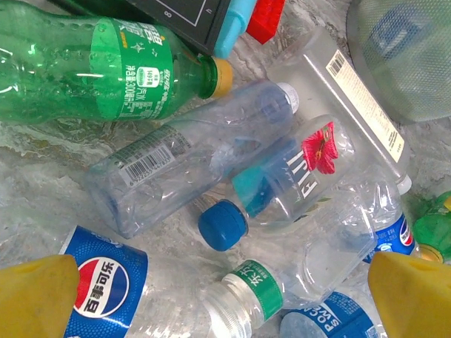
A list of the two items meant to run from left to right was accidentally written right to left. Which item heads that mistaken list, the blue cap seen at [223, 223] or the green bottle seen at [48, 66]? the blue cap
Suppose the green bottle seen at [48, 66] and the blue cap seen at [223, 223] swapped positions. From the camera's view, which side of the green bottle seen at [48, 66] would the blue cap seen at [223, 223] sit on, left or right? left
If a banner gradually covered the image from the top down, which of the blue cap seen at [223, 223] or the yellow cap seen at [224, 68] would be hidden first? the yellow cap
If a depth cutoff kept only the closer of the green bottle seen at [48, 66] and the yellow cap seen at [224, 68], would the green bottle seen at [48, 66] be kept? yes
